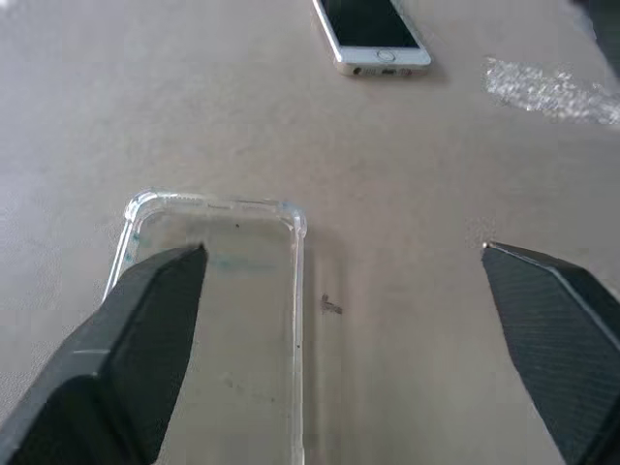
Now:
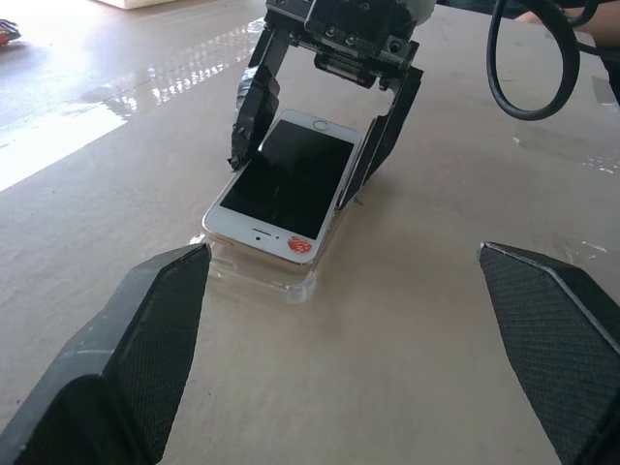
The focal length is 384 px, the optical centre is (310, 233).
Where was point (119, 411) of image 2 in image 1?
on the gripper
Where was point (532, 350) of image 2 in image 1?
on the gripper
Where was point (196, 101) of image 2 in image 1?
out of view
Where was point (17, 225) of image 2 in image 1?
out of view
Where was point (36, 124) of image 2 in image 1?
out of view
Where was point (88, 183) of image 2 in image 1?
out of view
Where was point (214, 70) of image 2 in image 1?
out of view
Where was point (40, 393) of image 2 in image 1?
on the gripper
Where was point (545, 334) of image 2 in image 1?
on the gripper
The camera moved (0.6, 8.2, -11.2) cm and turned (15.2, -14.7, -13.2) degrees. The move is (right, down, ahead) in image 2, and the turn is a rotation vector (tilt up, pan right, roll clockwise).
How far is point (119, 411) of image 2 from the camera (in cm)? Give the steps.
Same point in image 1: it moves with the camera, so can't triangulate
Depth: about 5.8 cm
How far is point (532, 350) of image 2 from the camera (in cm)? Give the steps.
Same point in image 1: it moves with the camera, so can't triangulate
Depth: about 7.9 cm
